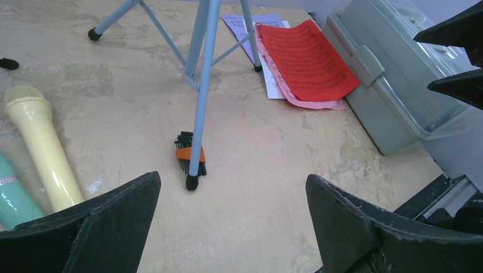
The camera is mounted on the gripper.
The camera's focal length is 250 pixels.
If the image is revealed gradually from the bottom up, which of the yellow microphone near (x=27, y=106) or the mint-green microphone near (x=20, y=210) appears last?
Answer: The yellow microphone.
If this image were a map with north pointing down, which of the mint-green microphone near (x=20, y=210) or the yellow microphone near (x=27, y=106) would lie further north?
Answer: The mint-green microphone.
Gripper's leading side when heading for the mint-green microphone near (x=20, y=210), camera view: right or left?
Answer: Left.
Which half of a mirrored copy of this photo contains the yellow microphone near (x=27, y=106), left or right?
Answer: Right.
